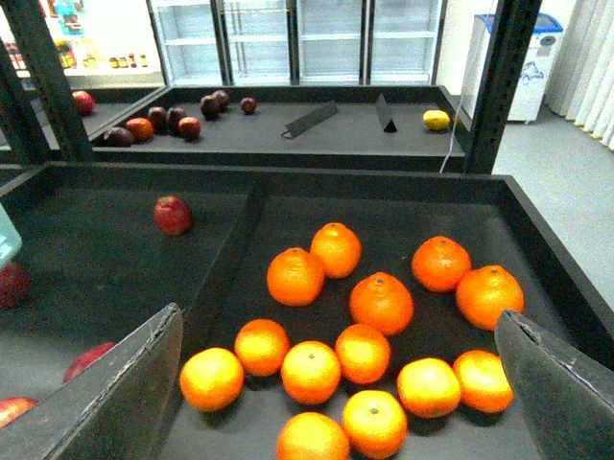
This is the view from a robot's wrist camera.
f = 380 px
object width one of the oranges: 7.8 centimetres
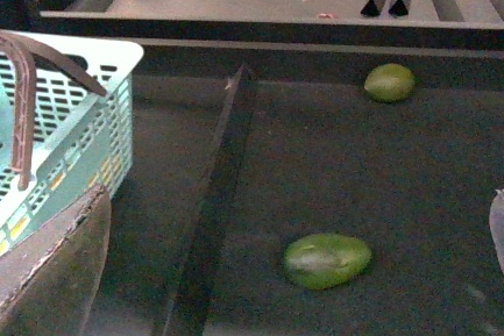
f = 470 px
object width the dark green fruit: 6.0 centimetres
